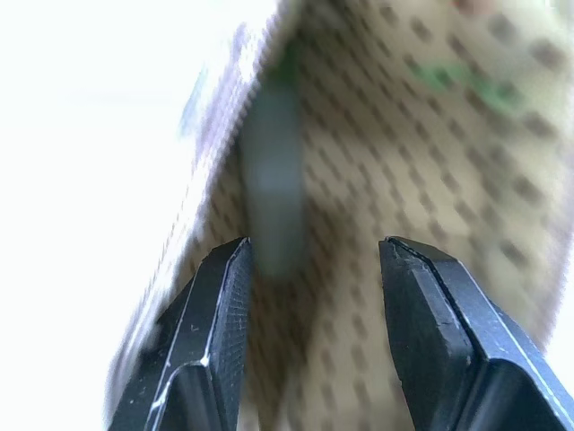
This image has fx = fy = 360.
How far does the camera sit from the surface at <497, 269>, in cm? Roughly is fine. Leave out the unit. 7
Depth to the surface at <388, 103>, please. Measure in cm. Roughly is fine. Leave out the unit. 11
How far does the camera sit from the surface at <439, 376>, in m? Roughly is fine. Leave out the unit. 0.06
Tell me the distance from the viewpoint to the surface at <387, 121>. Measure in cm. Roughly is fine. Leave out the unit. 11
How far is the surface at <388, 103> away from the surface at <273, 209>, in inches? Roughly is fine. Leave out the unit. 2
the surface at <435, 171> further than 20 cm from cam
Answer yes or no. no
